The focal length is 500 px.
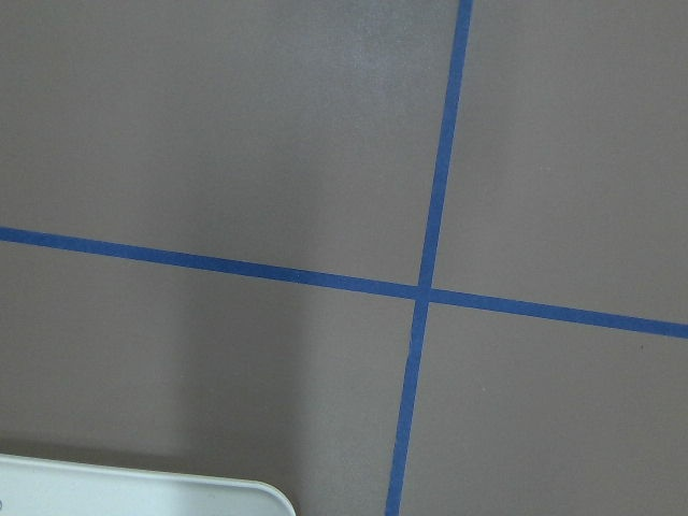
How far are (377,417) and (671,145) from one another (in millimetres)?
294

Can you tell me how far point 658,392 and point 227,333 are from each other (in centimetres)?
31.9

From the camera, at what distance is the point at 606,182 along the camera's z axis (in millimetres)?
363

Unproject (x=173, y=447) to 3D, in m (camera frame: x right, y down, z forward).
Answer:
(-0.125, 0.141, 0.363)

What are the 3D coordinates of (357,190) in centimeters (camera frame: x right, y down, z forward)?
(1.0, -4.8, 36.4)

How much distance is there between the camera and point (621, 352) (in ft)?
1.190

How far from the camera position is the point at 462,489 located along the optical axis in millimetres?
363

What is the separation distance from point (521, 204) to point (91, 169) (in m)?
0.317

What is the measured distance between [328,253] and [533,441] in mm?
204

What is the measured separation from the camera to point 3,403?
14.32 inches

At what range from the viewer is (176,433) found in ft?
1.192

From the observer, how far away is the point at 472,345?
1.191ft

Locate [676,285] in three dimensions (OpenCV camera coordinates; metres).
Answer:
(0.244, 0.021, 0.363)

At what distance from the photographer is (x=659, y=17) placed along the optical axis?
0.364 meters

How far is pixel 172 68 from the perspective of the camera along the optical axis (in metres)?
0.365

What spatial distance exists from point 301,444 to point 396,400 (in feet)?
0.251

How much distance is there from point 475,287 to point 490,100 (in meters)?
0.138

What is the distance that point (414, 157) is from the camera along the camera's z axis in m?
0.364
